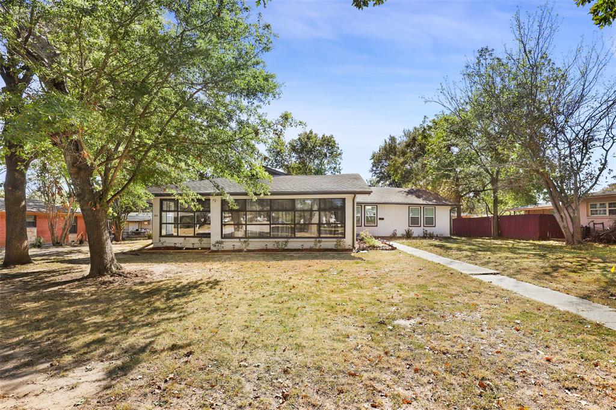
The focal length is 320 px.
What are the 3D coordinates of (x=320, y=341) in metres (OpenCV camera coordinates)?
(0.19, 1.98, 4.62)

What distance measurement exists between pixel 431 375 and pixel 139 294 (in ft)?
22.0

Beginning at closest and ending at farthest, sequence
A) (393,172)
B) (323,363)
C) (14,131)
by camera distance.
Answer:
(323,363)
(14,131)
(393,172)

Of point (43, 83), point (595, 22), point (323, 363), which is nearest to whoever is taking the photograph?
point (323, 363)

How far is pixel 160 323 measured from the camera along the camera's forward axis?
5.53 m

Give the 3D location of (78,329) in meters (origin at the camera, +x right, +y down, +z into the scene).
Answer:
(-3.81, 2.07, 5.32)

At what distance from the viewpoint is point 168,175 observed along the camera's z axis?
10.8m

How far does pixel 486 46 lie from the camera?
17672 millimetres

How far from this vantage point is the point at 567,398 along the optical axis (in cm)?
322

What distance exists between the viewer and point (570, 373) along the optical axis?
12.1 ft

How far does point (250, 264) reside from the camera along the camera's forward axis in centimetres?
1191

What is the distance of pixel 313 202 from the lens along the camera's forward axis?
15.9 metres

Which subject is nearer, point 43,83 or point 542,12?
point 43,83

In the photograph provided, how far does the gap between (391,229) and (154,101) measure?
1913 cm

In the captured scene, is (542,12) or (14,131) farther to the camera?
(542,12)

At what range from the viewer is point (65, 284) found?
8.77m

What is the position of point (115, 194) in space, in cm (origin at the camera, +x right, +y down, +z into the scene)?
(-565, -31, 938)

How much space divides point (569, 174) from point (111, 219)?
98.1 ft

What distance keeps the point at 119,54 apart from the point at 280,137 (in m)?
4.69

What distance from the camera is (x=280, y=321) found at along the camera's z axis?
5.54 m

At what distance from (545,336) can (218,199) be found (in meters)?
14.0

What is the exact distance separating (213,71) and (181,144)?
2.17 meters

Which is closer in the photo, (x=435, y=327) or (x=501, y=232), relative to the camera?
(x=435, y=327)
